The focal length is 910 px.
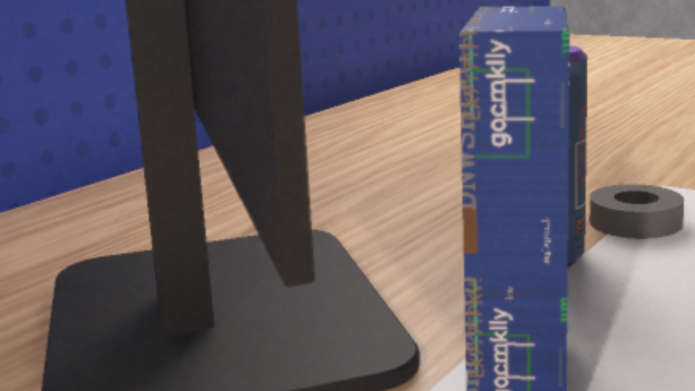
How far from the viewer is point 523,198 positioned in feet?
1.124

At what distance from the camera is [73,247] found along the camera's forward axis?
2.132 feet

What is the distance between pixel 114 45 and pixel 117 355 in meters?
0.451

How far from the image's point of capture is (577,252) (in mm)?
552

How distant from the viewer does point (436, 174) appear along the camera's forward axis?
77.2cm

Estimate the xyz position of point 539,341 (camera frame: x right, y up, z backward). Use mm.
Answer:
(76, -58, -359)

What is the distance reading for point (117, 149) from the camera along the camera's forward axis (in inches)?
34.19

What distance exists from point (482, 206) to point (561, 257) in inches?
1.45

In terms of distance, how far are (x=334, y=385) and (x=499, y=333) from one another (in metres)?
0.092

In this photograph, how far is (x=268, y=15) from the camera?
0.723 ft

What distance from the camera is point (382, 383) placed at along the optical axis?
42.4 cm

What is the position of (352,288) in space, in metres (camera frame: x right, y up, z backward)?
(0.004, -0.053, -0.521)

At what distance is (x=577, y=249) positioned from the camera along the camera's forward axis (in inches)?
21.72
